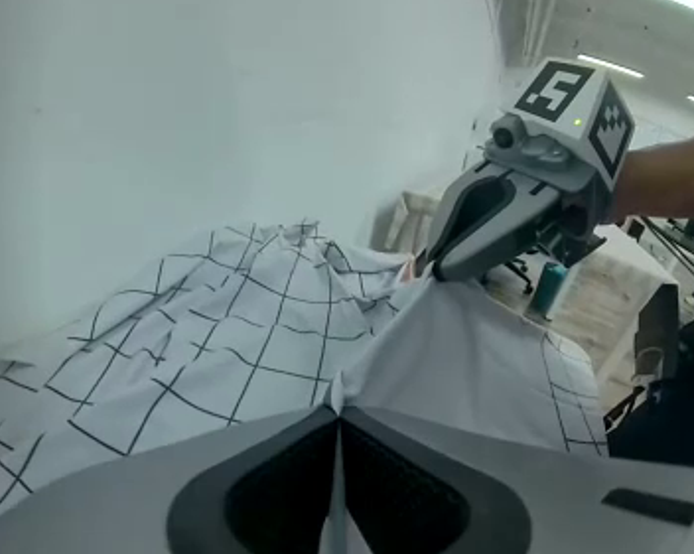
Q: Could you tell me how far apart the surface at (484, 121) and the surface at (56, 215) really are in mm?
A: 3296mm or so.
Q: Can you tell how far the surface at (56, 215) is from the camera in mm?
A: Its depth is about 238mm.
Q: Depth estimate for the surface at (533, 418), please. I need it in mm.
A: The camera is 283mm from the surface at (533, 418).
